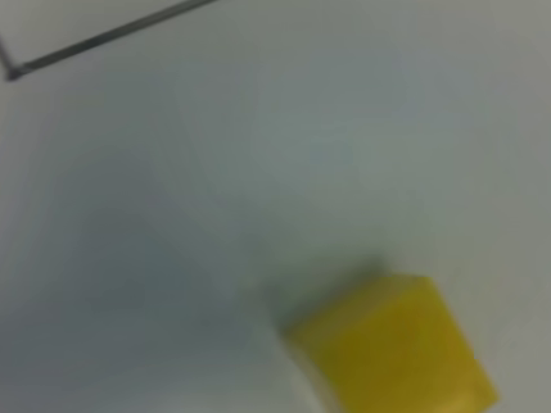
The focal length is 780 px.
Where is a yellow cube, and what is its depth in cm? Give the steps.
Position in the image: (388, 349)
Edge pixels: (334, 404), (458, 326)
Size in the image = √((458 - 334)² + (404 - 326)²) = 146 px
True size ≈ 4.1 cm
Distance from the camera = focal length · true size / size in the image = 780 · 4.1 / 146 = 21.9 cm
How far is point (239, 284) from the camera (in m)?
0.248
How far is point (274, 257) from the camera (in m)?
0.250
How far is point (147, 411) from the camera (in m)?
0.243
